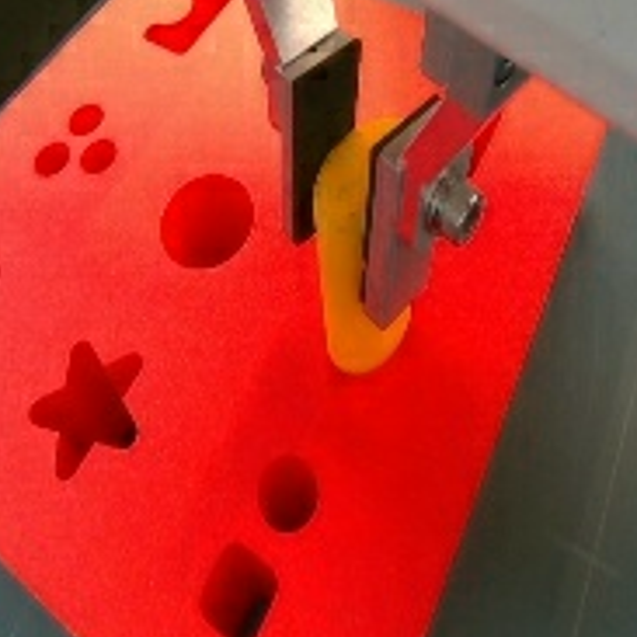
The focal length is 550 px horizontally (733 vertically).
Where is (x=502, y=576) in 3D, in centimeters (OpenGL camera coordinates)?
(6.6, -6.9, -19.0)

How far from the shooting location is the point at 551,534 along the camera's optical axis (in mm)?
195

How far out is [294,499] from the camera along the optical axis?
17.1 cm

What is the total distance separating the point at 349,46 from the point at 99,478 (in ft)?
0.379

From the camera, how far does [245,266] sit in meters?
0.199

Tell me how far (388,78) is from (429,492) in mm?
137

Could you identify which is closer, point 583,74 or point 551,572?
point 583,74

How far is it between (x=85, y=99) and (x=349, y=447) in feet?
0.535

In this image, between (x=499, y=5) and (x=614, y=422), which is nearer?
(x=499, y=5)

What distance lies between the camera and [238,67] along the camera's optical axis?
24.4 cm

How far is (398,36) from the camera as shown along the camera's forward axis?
0.240 metres

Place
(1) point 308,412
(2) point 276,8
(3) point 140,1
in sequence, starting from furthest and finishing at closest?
(3) point 140,1, (1) point 308,412, (2) point 276,8

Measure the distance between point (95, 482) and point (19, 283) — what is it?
0.071m

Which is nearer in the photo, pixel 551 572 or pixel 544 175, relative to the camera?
pixel 551 572

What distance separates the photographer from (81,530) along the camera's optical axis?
0.506ft

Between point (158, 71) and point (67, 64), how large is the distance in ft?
0.136

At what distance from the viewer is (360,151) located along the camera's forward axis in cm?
14.6

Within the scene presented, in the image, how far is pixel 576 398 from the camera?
218 mm

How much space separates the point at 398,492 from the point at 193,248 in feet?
0.373

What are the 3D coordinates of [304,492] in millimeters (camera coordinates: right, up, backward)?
(-4, -41, -169)

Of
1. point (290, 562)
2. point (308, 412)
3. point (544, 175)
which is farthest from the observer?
point (544, 175)

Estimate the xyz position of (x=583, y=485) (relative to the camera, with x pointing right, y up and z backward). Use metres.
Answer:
(0.100, -0.047, -0.203)

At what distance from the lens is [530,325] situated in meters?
0.181
